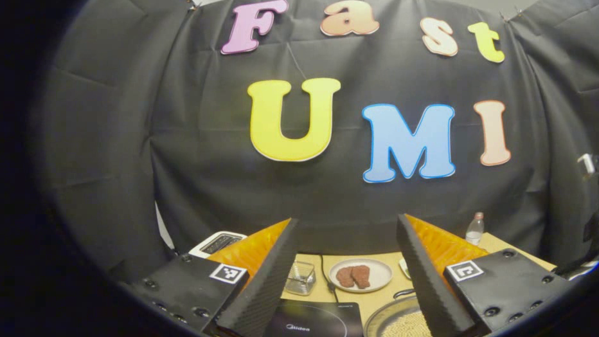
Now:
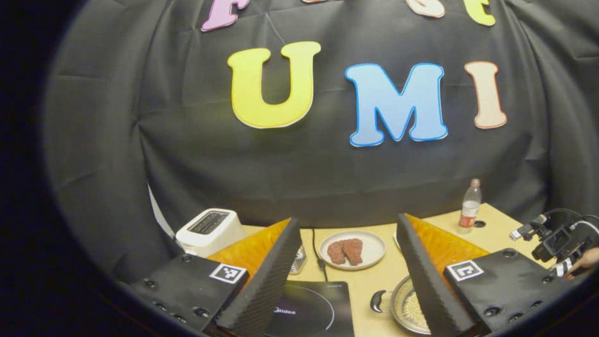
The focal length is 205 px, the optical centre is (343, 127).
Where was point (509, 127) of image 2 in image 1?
[513, 162]
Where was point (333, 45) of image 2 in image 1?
[351, 82]
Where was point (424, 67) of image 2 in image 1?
[437, 108]
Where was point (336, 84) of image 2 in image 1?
[353, 122]
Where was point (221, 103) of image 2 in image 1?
[239, 131]
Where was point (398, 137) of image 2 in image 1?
[408, 174]
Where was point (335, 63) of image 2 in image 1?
[353, 101]
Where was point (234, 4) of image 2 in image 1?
[256, 29]
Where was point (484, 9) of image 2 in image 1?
[494, 45]
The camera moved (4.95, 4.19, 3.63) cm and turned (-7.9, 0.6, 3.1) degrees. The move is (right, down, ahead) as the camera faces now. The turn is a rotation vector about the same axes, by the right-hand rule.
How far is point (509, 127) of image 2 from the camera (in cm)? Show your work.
In image 1: (513, 162)
Lens distortion: too large to triangulate
Depth ≈ 68.9 cm
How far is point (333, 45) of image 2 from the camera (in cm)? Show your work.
In image 1: (351, 82)
Lens distortion: too large to triangulate
Depth ≈ 68.5 cm
